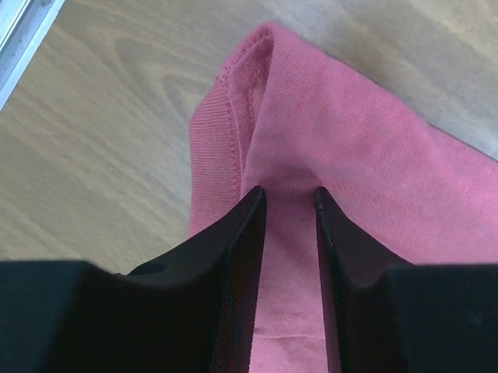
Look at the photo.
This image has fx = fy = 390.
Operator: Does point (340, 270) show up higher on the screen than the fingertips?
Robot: no
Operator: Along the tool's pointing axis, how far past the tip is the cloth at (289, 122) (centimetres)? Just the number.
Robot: 1.7
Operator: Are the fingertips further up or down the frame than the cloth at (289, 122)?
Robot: down
